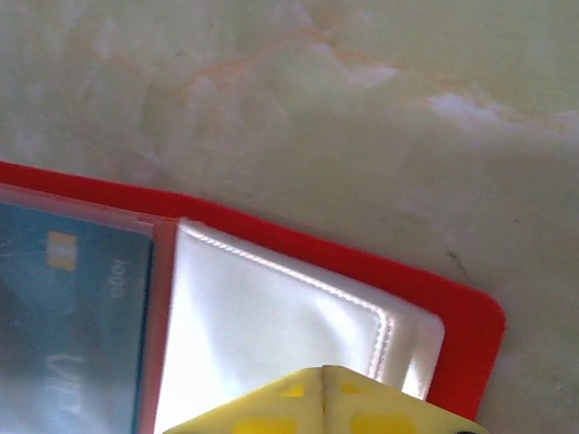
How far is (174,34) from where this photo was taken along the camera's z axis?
0.389 ft

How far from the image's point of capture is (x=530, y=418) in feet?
0.283

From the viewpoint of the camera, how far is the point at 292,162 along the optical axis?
0.106 metres

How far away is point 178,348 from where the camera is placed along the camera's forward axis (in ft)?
0.406

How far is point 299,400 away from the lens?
0.245 feet

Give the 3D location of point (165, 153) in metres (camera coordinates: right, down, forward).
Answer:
(-0.036, -0.018, 0.126)

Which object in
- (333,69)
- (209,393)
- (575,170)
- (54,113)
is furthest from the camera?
(54,113)

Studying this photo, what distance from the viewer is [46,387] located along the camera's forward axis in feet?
0.450

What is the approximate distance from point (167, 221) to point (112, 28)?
0.061 metres

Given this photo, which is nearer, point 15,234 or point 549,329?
point 549,329

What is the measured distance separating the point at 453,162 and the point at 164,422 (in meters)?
0.113

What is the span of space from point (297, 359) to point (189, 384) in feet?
0.126

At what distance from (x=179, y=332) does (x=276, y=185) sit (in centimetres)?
5.1

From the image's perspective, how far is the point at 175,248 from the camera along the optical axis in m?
0.119

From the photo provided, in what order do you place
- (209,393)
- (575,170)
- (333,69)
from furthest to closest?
1. (209,393)
2. (333,69)
3. (575,170)

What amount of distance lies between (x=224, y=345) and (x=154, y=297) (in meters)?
0.025

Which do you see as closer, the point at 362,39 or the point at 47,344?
the point at 362,39

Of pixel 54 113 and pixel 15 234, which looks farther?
pixel 54 113

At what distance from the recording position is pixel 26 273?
0.129 metres

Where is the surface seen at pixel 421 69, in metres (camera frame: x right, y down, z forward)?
(0.028, -0.031, 0.088)

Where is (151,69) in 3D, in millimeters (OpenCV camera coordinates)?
(-39, -42, 124)

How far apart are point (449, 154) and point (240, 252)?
5.5cm

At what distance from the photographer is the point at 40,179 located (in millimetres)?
124
